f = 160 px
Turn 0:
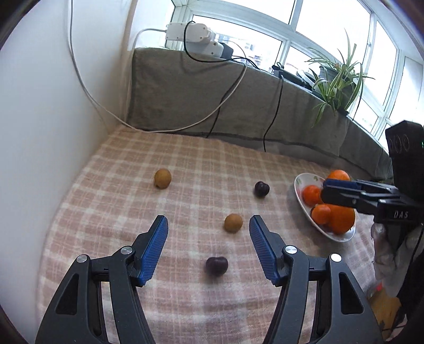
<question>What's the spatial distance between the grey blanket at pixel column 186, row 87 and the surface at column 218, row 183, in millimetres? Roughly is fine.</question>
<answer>Approximately 225 mm.</answer>
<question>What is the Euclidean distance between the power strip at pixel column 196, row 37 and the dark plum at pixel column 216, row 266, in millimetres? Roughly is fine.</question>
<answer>Close to 405 mm.</answer>
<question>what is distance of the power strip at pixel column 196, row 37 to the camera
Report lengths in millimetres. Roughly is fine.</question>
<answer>I'd estimate 252 mm.</answer>
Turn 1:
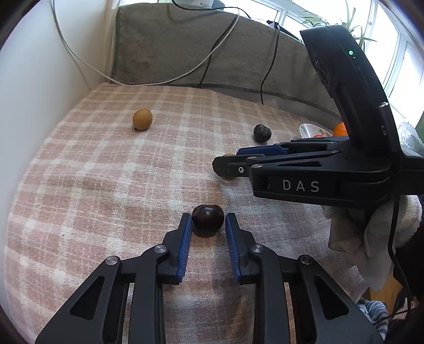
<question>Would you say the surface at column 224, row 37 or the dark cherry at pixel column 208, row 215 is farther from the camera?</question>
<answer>The surface at column 224, row 37 is the farther one.</answer>
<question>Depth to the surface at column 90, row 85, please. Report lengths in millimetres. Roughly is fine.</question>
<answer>I'd say 228 mm.</answer>
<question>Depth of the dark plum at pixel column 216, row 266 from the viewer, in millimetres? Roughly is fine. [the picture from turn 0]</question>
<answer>Estimated at 158 mm.</answer>
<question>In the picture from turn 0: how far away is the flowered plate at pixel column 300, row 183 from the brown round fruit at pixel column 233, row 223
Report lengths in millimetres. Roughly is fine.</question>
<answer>About 183 mm apart.</answer>
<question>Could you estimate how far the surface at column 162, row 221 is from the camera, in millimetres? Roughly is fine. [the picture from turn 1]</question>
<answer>I'd say 123 mm.</answer>
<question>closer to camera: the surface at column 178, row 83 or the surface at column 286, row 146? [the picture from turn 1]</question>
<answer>It looks like the surface at column 286, row 146 is nearer.</answer>
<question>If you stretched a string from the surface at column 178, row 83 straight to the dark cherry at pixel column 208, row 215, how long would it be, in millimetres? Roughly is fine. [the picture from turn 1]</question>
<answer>It's about 325 mm.</answer>
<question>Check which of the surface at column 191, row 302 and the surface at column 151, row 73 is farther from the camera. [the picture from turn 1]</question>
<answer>The surface at column 151, row 73 is deeper.</answer>
